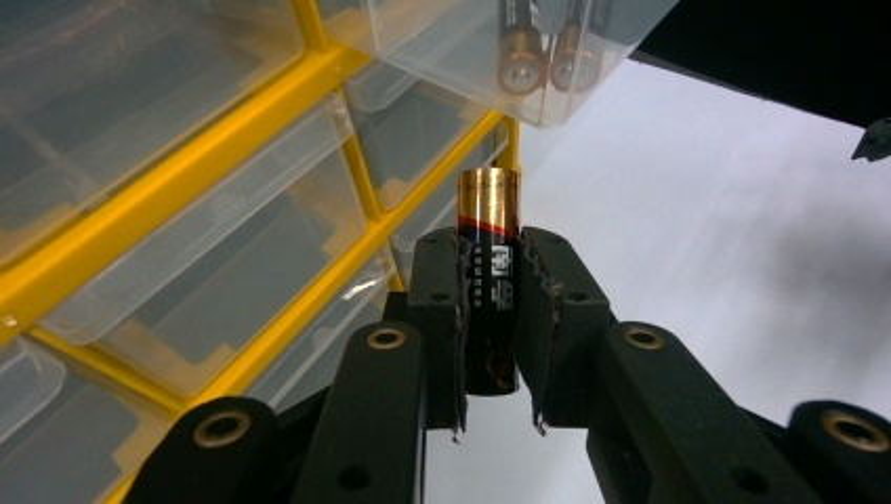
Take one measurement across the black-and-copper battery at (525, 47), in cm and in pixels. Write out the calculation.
Real size ≈ 1.2 cm
Edge pixels: (499, 47), (541, 47)
Apparent size = 541 - 499 = 42 px
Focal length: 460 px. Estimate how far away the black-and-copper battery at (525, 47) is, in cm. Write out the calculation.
Distance from the camera = focal length * real size / apparent size = 460 * 1.2 / 42 = 13.1 cm
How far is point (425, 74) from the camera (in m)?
0.146
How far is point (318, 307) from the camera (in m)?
0.221
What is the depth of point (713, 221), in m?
0.369
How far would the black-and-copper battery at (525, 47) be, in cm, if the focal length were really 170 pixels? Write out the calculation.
Distance from the camera = focal length * real size / apparent size = 170 * 1.2 / 42 = 4.9 cm
